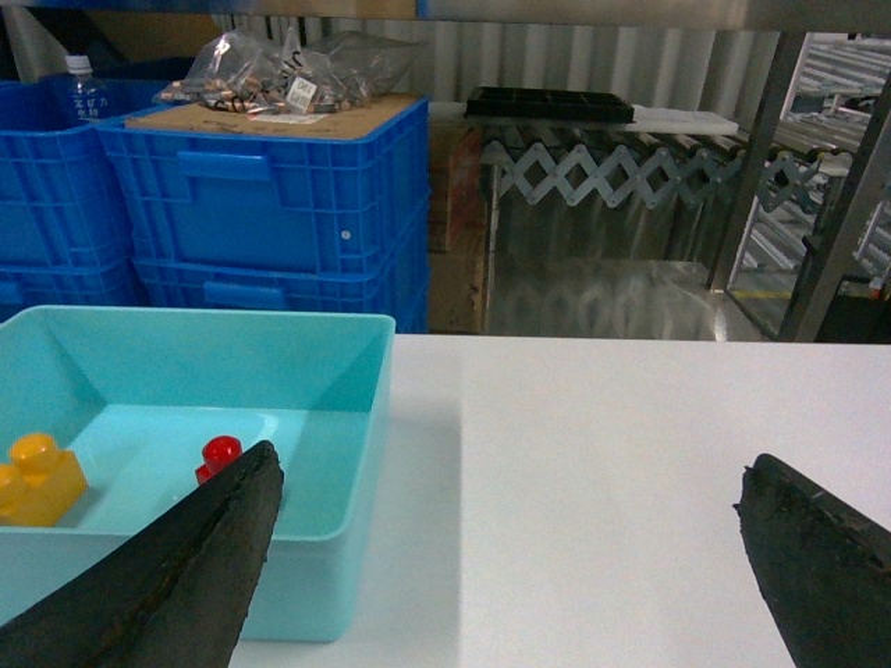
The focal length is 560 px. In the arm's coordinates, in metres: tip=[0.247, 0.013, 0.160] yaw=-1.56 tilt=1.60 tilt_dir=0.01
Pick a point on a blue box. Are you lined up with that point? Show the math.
Blue box: at (334, 555)
Going straight down, the gripper lands: below the picture
Gap right in the picture ≈ -0.070 m
Gap up in the picture ≈ 0.124 m
Picture right, in the arm's axes = (cos(yaw), sin(yaw)) = (cos(-1.56), sin(-1.56)) = (0.011, -1.000)
Picture up, in the arm's axes = (-sin(yaw), cos(yaw)) = (1.000, 0.011)
Move = gap right × picture right + gap up × picture up = -0.070 × (0.011, -1.000) + 0.124 × (1.000, 0.011) = (0.123, 0.071) m
Goal = tip + move = (0.247, 0.013) + (0.123, 0.071) = (0.370, 0.084) m
Distance to move = √(0.123² + 0.071²) = 0.142 m
Lined up (within 0.02 m)? 0.142 ≥ 0.02, so no
